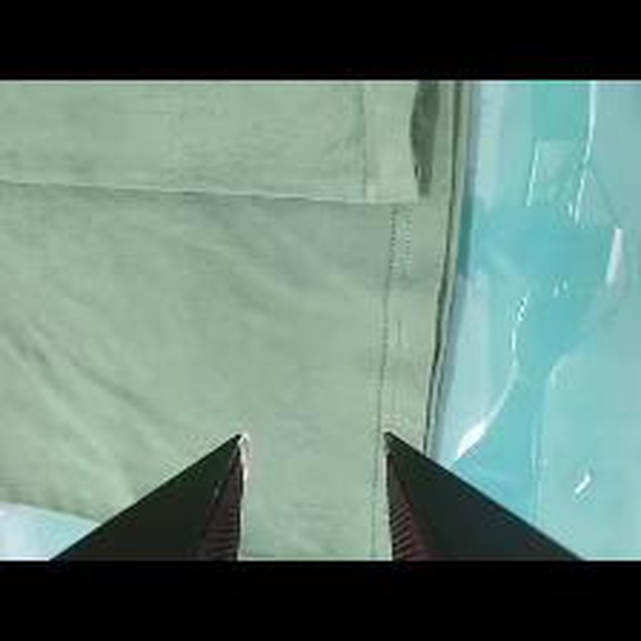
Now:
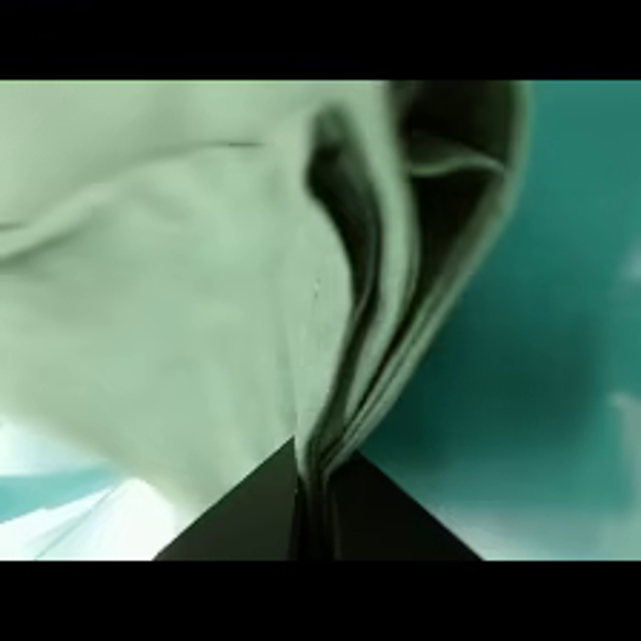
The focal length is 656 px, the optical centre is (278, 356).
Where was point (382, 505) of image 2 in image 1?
on the gripper
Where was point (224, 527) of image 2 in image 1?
on the gripper
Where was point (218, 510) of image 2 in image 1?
on the gripper
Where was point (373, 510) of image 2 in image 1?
on the gripper
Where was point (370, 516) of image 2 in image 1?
on the gripper
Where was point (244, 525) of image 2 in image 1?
on the gripper
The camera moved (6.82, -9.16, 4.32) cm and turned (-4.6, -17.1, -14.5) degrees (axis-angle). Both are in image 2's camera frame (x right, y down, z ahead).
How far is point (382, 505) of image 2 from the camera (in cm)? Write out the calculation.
In image 1: it moves with the camera, so can't triangulate
Depth by eye ≈ 12.4 cm
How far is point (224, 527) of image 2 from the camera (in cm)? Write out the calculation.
In image 1: it moves with the camera, so can't triangulate
Depth by eye ≈ 11.5 cm
